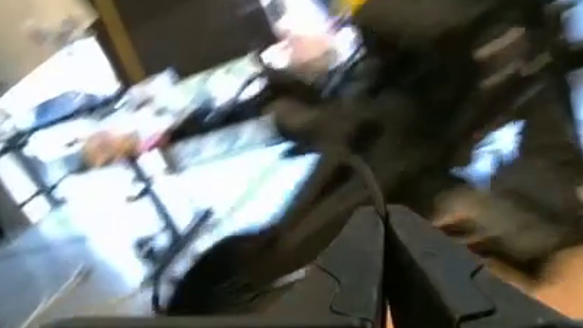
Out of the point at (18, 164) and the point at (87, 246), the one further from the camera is the point at (18, 164).
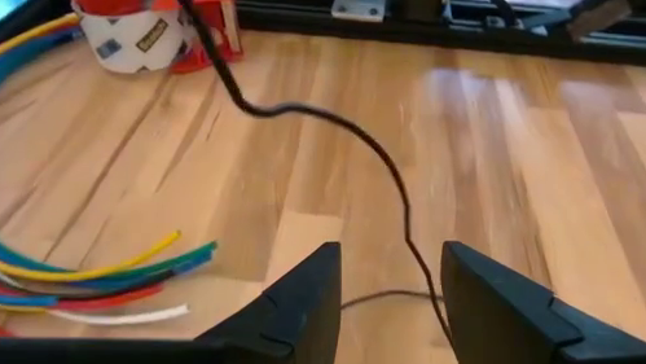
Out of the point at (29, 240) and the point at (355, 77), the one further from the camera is the point at (355, 77).
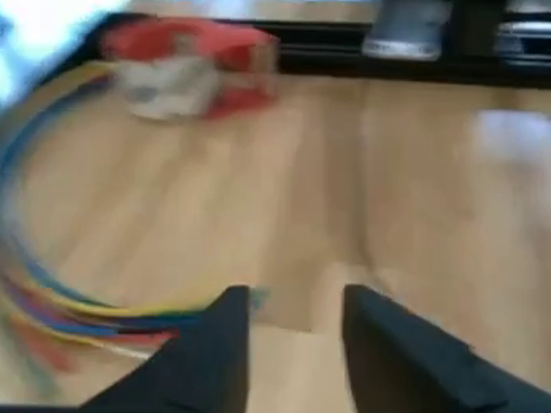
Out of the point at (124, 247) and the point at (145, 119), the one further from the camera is the point at (145, 119).
